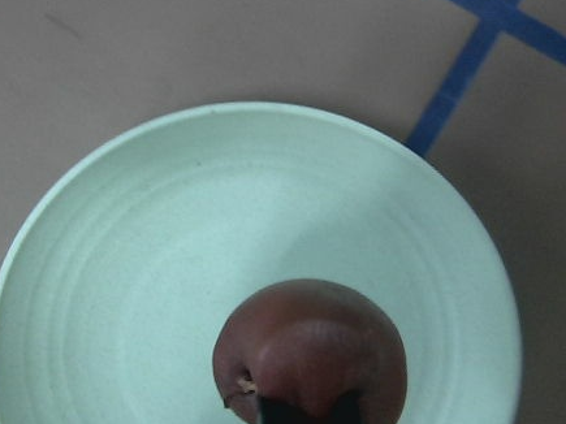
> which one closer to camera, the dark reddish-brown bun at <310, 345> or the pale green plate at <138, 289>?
The closer one is the dark reddish-brown bun.
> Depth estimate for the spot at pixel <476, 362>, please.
Its depth is about 9.3 inches.
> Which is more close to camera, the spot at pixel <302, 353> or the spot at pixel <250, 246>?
The spot at pixel <302, 353>, by the look of it.
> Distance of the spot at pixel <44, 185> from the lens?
Roughly 9.5 inches.
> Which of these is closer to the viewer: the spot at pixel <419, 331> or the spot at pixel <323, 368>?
The spot at pixel <323, 368> is the nearer one.
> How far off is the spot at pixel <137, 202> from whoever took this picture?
That's 9.3 inches.
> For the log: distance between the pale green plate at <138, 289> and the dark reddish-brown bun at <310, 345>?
Best guess: 4.4 inches.
